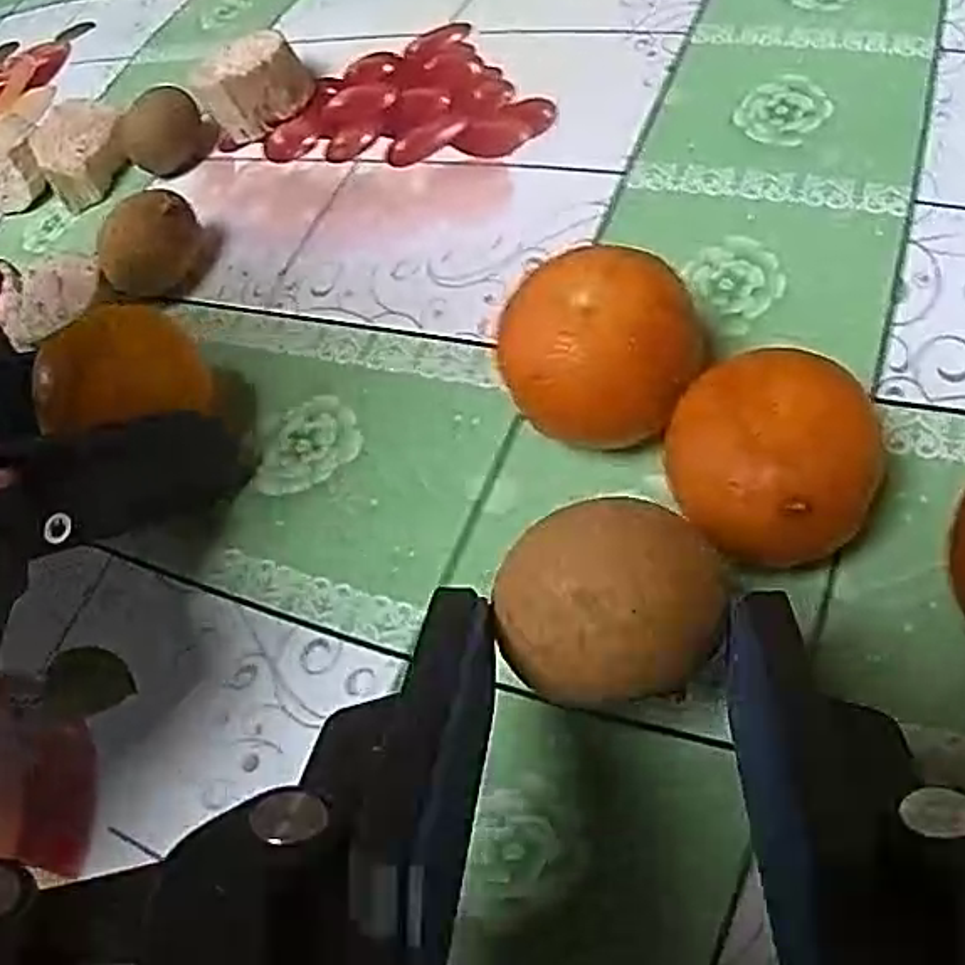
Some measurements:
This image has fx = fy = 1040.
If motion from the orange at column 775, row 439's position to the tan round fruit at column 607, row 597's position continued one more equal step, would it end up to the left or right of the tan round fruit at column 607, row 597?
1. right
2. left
2. left
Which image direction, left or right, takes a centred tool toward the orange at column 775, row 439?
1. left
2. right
2. right
